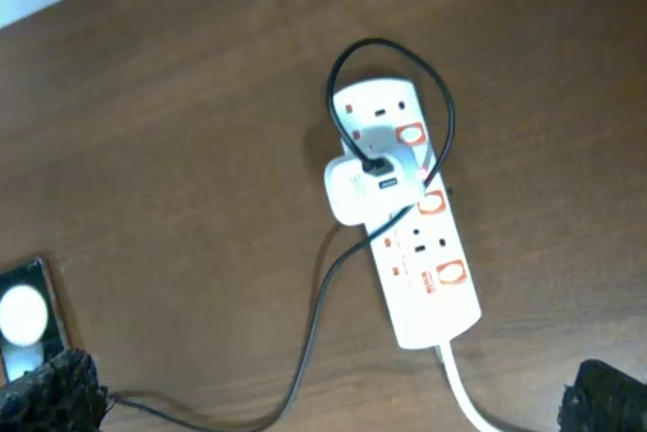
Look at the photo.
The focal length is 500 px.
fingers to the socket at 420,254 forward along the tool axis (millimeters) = 249
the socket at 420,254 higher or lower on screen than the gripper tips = higher
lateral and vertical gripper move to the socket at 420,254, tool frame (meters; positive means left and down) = [-0.06, 0.12]
